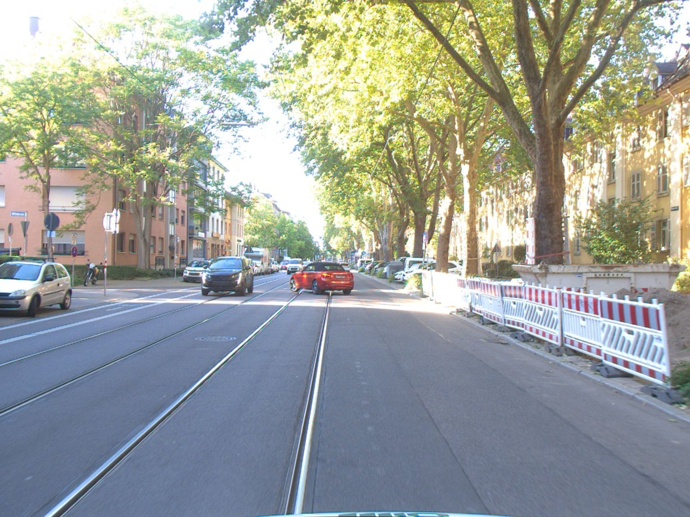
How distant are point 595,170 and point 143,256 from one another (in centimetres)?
3173

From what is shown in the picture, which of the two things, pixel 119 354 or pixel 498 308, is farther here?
pixel 498 308

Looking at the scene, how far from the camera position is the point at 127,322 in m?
16.8

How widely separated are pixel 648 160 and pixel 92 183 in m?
35.9

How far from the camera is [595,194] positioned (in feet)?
159

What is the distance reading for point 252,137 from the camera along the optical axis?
159 feet

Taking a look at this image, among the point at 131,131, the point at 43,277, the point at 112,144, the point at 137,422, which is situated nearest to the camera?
the point at 137,422

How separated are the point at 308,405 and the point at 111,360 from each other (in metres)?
4.32

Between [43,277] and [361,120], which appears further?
[361,120]

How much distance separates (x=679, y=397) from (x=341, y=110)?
27736 millimetres

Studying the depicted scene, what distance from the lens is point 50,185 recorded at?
131 ft

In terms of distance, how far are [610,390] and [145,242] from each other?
140 ft

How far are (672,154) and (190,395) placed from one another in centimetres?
3430

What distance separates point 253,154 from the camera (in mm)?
52393

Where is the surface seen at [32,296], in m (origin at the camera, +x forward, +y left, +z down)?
(18.96, 8.43, 0.97)

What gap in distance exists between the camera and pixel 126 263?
51358 millimetres

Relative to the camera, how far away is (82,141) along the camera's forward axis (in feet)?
127

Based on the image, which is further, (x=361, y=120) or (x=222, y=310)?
(x=361, y=120)

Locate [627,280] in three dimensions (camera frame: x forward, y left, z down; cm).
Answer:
(1579, -645, 48)

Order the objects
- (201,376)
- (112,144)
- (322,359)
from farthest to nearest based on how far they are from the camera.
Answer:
(112,144) → (322,359) → (201,376)

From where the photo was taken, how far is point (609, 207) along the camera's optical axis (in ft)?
128

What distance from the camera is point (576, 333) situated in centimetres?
1184

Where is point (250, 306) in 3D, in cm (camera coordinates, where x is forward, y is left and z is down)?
(2279, 309, 149)
